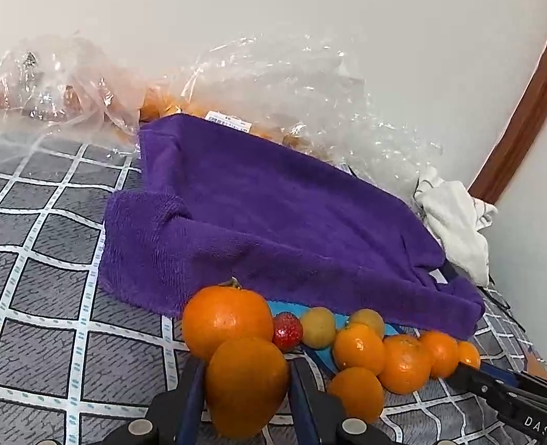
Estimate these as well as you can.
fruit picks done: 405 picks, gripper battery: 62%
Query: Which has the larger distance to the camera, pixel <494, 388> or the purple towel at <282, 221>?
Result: purple towel at <282, 221>
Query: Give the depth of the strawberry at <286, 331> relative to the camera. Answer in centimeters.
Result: 16.1
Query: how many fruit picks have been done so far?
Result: 405 picks have been done so far.
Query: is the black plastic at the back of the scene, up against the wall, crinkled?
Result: the plastic by the wall is crinkled, but it's clear rather than black.
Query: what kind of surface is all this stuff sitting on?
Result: a grey checked fabric with pale lines
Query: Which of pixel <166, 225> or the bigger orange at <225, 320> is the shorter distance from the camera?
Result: bigger orange at <225, 320>
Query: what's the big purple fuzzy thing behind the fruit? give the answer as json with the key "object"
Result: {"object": "towel"}
